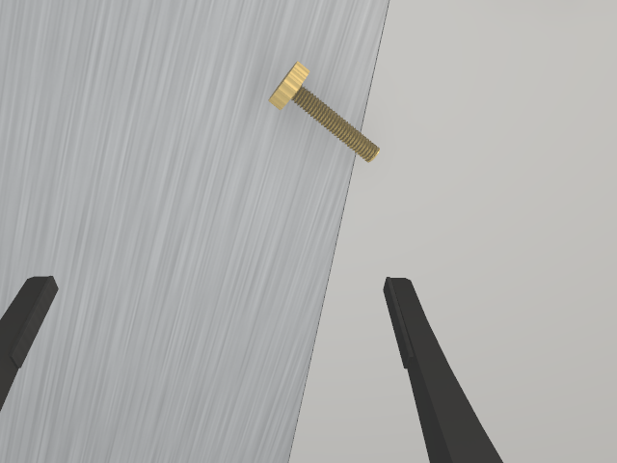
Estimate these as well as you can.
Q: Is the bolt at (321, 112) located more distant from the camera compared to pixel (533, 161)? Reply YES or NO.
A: NO.
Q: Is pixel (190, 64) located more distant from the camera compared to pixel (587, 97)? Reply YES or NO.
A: NO.
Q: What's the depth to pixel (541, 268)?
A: ~0.230 m.
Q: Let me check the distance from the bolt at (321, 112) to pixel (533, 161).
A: ~0.104 m.
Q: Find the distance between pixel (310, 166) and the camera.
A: ~0.200 m.
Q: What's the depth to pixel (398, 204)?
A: ~0.210 m.
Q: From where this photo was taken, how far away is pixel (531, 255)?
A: ~0.227 m.
